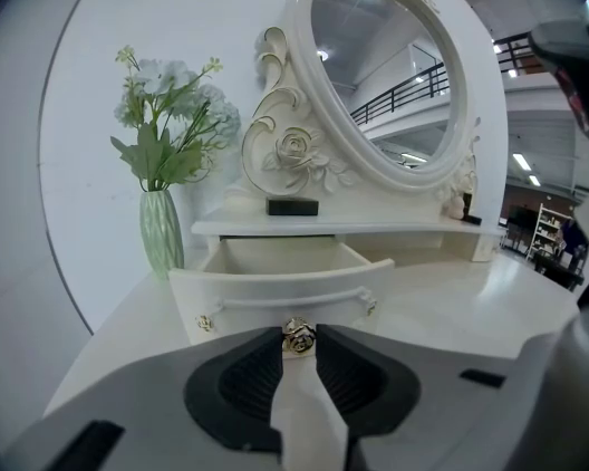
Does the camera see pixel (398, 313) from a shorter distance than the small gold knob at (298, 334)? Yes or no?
no
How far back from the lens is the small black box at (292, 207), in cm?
Maybe 20.5cm.
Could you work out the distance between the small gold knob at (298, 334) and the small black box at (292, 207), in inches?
approx 5.7in
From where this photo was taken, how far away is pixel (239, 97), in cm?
It's 23.3cm away.
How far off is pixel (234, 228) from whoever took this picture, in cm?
Its depth is about 15.8cm.
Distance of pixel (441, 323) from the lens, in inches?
It's roughly 5.8in from the lens.
